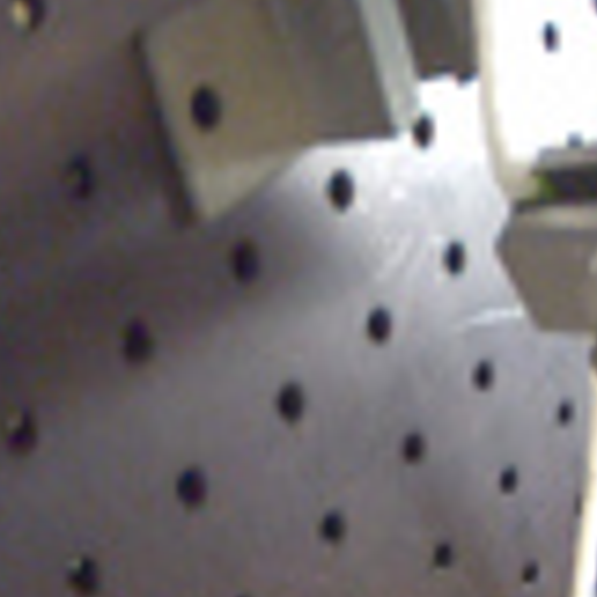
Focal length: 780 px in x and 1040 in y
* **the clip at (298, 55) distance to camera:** 15 centimeters
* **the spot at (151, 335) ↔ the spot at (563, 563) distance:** 13 centimeters
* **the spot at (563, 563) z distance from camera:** 21 centimeters
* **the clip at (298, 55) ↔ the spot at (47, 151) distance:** 5 centimeters
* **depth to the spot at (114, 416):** 14 centimeters
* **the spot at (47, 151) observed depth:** 13 centimeters
